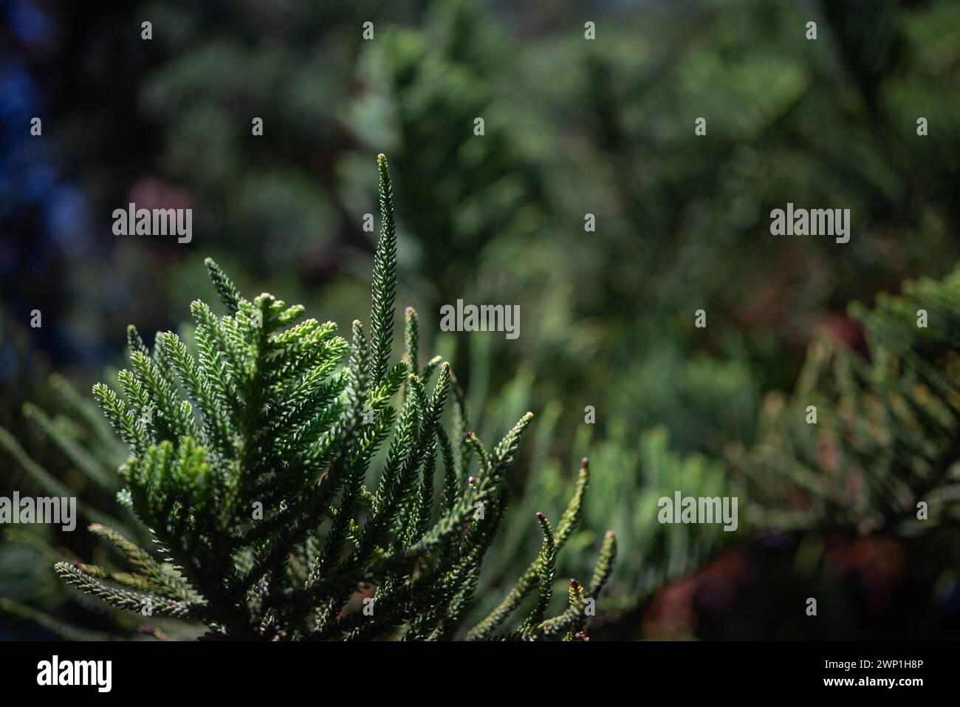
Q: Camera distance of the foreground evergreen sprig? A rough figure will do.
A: about 18 inches
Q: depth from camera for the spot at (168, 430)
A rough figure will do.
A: about 19 inches
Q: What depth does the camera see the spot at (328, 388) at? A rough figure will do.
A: about 18 inches
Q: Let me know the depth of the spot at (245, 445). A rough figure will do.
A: about 18 inches
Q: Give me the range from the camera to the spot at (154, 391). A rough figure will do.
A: about 18 inches
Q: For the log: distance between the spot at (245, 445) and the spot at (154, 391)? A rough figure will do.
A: about 2 inches
